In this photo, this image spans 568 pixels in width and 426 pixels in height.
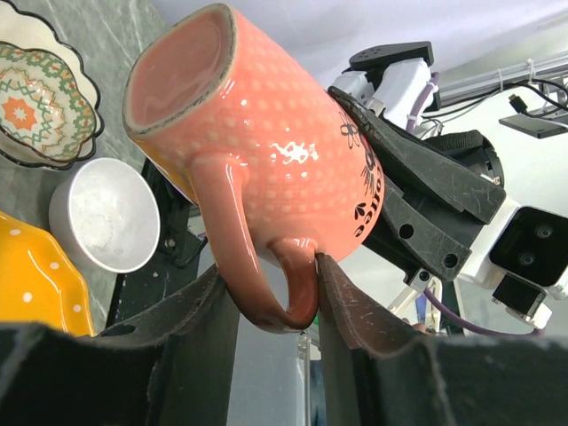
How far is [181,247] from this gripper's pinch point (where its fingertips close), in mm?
398

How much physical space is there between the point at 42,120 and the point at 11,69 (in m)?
0.046

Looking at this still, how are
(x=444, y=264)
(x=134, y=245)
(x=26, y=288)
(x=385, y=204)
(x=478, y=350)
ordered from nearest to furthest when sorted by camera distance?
(x=478, y=350)
(x=385, y=204)
(x=444, y=264)
(x=26, y=288)
(x=134, y=245)

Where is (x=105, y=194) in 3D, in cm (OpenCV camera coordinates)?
(-18.6, -1.9, 40.4)

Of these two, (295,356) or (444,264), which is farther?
(295,356)

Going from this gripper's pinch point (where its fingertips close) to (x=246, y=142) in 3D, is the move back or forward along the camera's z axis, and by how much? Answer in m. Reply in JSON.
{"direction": "back", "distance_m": 0.043}

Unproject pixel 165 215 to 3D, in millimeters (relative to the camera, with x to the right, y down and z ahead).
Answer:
(-153, 3, 503)

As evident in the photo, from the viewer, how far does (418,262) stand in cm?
21.2

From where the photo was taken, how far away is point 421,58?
0.498 metres

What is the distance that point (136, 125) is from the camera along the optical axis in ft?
0.346

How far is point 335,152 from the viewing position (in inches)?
4.88

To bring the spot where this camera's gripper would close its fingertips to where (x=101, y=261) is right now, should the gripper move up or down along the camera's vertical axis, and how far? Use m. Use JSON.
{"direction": "down", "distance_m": 0.028}

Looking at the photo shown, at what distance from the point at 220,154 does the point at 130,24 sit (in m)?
0.523

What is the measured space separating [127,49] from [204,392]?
21.13 inches

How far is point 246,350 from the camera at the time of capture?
64.4 centimetres

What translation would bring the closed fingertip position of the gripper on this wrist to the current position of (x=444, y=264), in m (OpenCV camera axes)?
(0.089, 0.010, 0.057)

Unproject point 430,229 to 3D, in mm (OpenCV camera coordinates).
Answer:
(78, 9, 201)

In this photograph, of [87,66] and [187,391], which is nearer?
[187,391]

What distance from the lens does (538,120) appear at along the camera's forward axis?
0.638 meters

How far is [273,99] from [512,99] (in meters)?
0.692

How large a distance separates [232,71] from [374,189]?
71mm

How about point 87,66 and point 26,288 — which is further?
point 87,66

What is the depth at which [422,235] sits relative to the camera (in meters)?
0.200

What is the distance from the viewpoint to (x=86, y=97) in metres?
0.374

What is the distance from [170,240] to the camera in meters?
0.501

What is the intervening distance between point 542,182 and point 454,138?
3.385 ft

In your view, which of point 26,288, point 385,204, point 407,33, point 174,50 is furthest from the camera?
point 407,33
